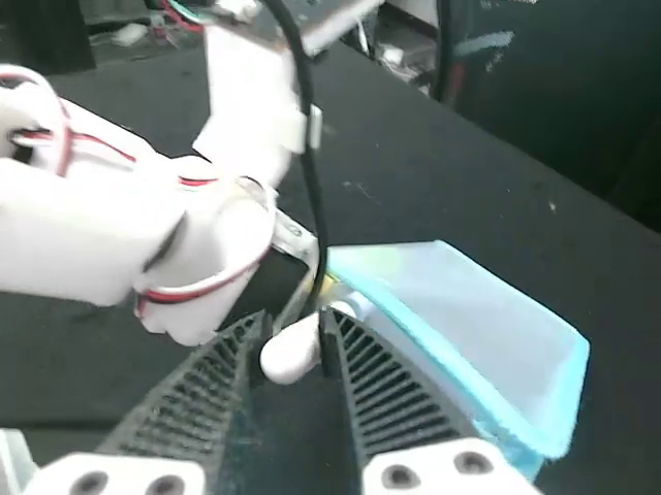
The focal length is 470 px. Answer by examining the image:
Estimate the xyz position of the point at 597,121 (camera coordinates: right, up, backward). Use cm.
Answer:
(36.9, 16.6, -63.5)

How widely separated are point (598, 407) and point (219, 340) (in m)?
0.282

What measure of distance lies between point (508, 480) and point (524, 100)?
2.380 feet

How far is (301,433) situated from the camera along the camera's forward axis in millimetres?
267

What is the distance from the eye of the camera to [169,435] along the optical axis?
8.3 centimetres

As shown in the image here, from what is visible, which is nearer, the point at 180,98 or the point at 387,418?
the point at 387,418

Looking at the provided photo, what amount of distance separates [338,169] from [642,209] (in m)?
0.477

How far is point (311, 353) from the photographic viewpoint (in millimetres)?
124

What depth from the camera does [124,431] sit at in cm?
8.3

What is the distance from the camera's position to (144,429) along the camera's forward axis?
8.4 cm

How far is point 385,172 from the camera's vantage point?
43.7 cm

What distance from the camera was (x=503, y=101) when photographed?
2.367ft

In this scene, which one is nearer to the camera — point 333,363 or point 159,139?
point 333,363

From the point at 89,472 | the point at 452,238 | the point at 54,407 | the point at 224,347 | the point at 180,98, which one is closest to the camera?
the point at 89,472

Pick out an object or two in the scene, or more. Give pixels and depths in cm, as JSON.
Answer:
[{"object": "white pen", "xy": [292, 351], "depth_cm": 12.0}]

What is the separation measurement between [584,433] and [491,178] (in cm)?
24.0

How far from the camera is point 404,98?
532 mm

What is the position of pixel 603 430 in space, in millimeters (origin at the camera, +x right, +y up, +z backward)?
(170, -114, -285)
